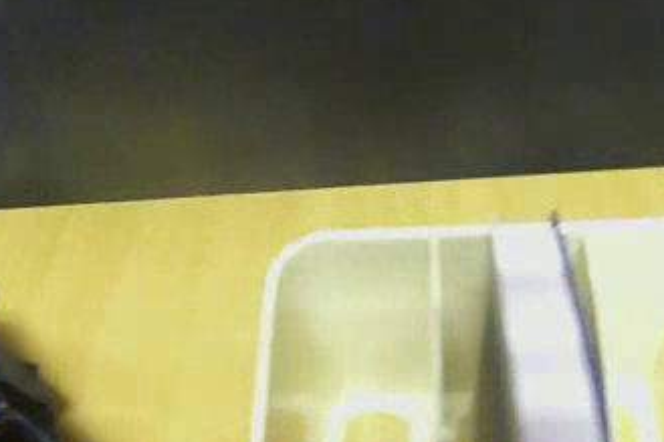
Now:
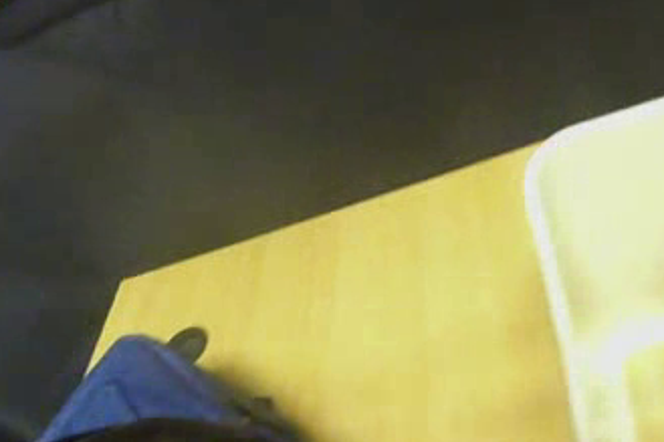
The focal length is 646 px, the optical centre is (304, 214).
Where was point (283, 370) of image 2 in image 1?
[55, 341]
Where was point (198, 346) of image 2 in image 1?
out of view
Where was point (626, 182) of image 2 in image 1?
[360, 281]
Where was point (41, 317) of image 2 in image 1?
out of view
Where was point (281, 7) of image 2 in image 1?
[123, 17]
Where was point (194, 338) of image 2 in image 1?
out of view
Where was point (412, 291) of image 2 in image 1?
[175, 298]
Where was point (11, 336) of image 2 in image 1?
out of view
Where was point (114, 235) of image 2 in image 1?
out of view
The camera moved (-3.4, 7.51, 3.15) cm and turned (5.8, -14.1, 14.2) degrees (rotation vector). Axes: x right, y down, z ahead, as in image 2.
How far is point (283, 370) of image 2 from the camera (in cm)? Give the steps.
In image 1: (55, 341)
Lens distortion: too large to triangulate
Depth ≈ 51.2 cm
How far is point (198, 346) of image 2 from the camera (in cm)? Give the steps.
In image 1: out of view, so can't triangulate
Depth ≈ 57.8 cm
